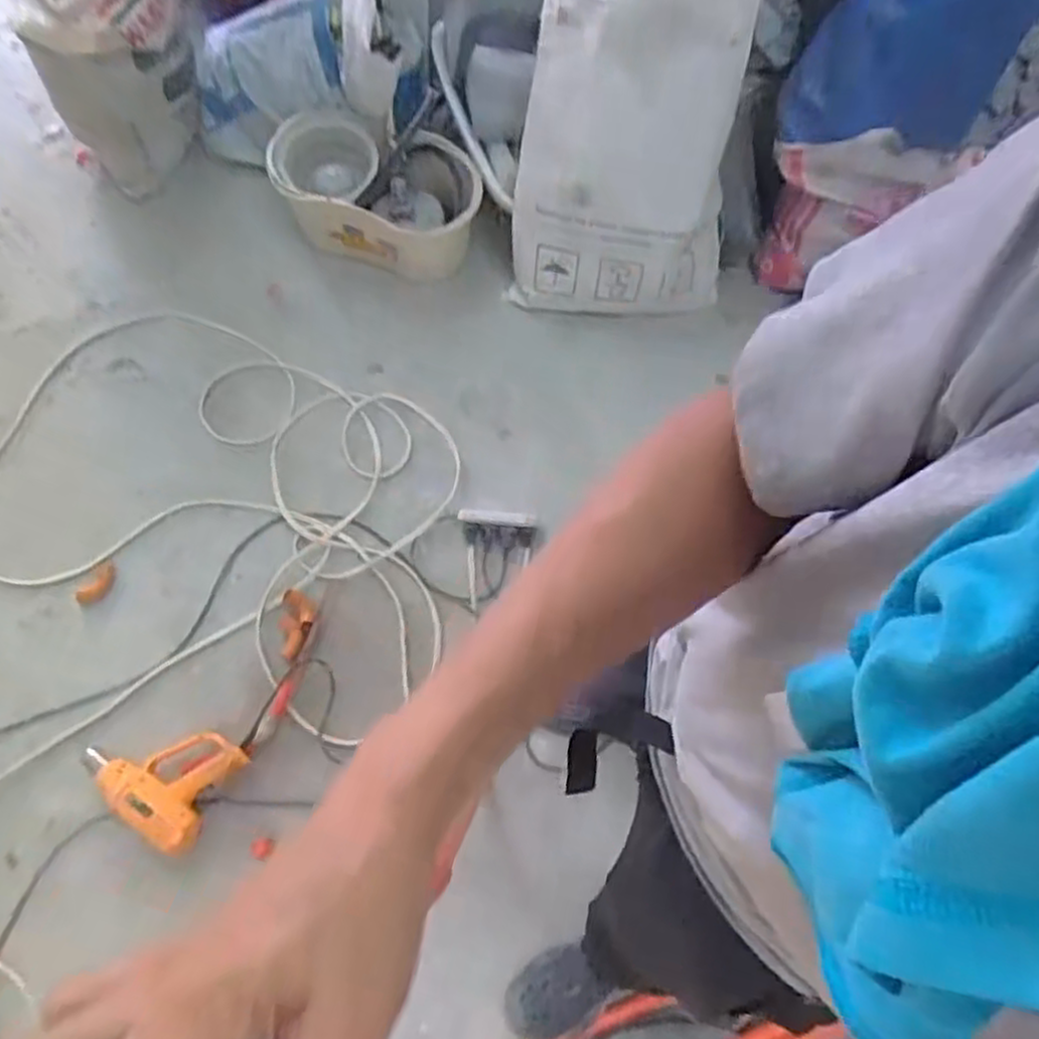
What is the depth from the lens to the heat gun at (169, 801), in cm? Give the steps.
Opposite edges: (87, 756), (248, 756)
Real span across the line of sight ≈ 28.5 cm
Apparent span = 248 − 87 = 161 px
Focal length ≈ 740 px
Depth = focal length × real span / apparent span = 740 × 28.5 / 161 = 131.0 cm
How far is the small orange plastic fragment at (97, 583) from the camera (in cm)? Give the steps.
Opposite edges: (115, 566), (78, 604)
Real span across the line of sight ≈ 10.1 cm
Apparent span = √((115 − 78)² + (604 − 566)²) = 53 px
Depth = focal length × real span / apparent span = 740 × 10.1 / 53 = 141.0 cm
